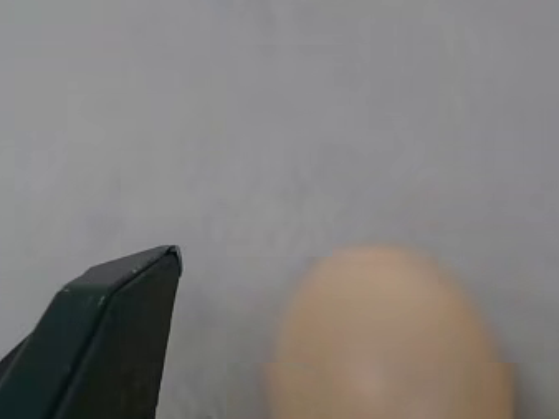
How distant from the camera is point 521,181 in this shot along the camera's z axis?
156 mm

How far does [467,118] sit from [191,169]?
7.2 cm

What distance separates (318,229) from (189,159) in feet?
0.119

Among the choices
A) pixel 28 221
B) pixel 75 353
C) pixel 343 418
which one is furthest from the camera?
pixel 28 221

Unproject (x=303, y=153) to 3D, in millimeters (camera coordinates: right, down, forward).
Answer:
(6, -14, 161)

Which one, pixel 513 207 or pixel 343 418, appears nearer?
pixel 343 418

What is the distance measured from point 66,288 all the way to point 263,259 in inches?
2.74

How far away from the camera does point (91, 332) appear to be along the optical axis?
2.77 inches

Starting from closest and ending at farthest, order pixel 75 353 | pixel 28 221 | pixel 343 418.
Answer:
pixel 75 353 → pixel 343 418 → pixel 28 221

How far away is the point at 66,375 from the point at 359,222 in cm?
9.5

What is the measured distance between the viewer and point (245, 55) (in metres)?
0.179

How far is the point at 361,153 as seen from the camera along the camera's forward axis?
0.161m

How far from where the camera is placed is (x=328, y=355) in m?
0.102

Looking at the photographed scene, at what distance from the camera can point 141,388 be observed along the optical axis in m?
0.082

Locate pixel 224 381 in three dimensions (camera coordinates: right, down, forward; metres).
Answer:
(-0.010, 0.033, 0.124)

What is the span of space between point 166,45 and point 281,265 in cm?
7.5

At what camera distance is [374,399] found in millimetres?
95

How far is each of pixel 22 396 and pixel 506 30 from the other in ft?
0.545

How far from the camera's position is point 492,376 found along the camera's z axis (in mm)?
101

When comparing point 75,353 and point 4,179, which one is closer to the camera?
point 75,353

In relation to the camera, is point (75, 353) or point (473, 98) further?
point (473, 98)

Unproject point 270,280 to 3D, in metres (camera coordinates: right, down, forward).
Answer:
(-0.002, 0.015, 0.141)

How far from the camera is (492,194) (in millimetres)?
154
